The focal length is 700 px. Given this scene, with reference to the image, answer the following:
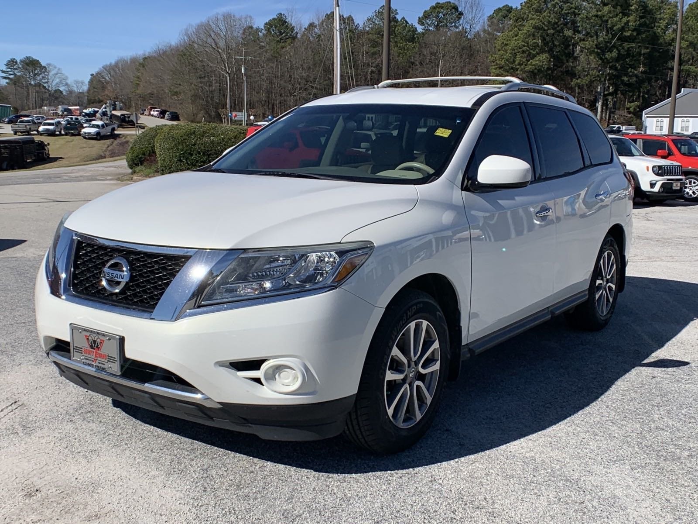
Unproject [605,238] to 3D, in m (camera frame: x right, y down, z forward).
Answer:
(2.13, -0.20, 5.77)

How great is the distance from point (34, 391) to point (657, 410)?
12.5 feet

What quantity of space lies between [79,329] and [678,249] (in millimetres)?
9829

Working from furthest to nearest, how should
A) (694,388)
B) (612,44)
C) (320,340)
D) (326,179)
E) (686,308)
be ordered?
(612,44) → (686,308) → (694,388) → (326,179) → (320,340)

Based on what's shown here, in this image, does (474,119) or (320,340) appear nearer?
(320,340)

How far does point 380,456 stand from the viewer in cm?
349

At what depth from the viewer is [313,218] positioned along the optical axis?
3178mm

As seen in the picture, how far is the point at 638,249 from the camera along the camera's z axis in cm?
1072

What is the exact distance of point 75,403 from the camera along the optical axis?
13.4 feet

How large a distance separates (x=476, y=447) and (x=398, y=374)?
636mm

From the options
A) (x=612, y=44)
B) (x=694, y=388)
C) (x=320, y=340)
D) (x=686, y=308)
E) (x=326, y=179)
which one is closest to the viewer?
(x=320, y=340)

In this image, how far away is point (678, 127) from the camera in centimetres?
7250

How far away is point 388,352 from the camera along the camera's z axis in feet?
10.7

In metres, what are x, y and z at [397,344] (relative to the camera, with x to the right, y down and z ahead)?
(0.24, 0.40, 3.39)

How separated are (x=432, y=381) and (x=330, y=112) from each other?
2081 millimetres

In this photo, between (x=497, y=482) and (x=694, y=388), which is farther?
(x=694, y=388)

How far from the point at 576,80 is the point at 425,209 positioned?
78.9m

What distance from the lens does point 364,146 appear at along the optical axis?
436cm

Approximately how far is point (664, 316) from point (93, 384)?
5281mm

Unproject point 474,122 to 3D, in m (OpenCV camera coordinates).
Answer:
(0.76, -0.84, 4.20)

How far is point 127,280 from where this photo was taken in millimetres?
3121

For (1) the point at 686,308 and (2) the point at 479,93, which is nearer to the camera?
(2) the point at 479,93

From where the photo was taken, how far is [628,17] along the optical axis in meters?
71.5
